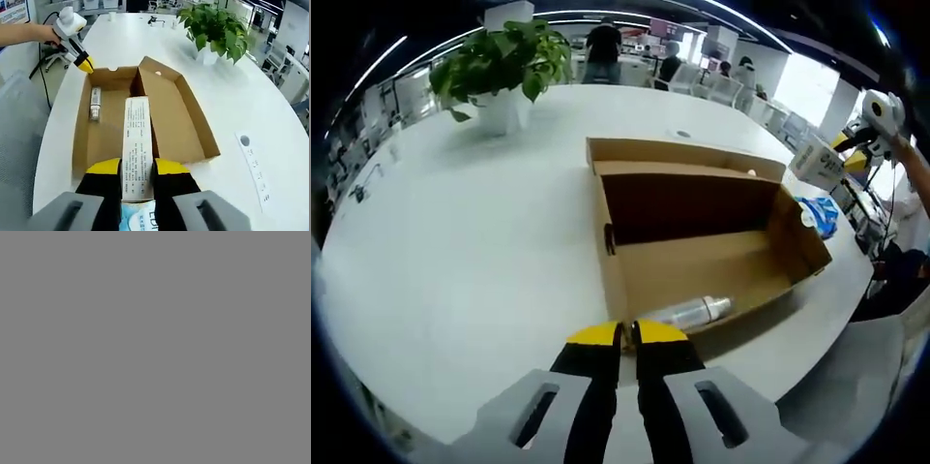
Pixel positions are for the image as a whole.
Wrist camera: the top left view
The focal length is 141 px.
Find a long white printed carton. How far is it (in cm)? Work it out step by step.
Pixel: (137, 150)
Edge pixels: (122, 149), (151, 149)
Apparent span = 151 - 122 = 29 px
Real span ≈ 2.6 cm
Distance = focal length * real span / apparent span = 141 * 2.6 / 29 = 12.6 cm
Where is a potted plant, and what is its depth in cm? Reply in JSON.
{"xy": [214, 27], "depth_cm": 46.8}
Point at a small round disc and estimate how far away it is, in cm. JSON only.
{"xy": [245, 141], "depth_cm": 33.0}
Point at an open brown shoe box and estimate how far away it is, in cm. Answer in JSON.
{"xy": [104, 133], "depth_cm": 34.7}
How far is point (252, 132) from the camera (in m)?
0.352
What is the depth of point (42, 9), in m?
1.585
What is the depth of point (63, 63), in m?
2.002
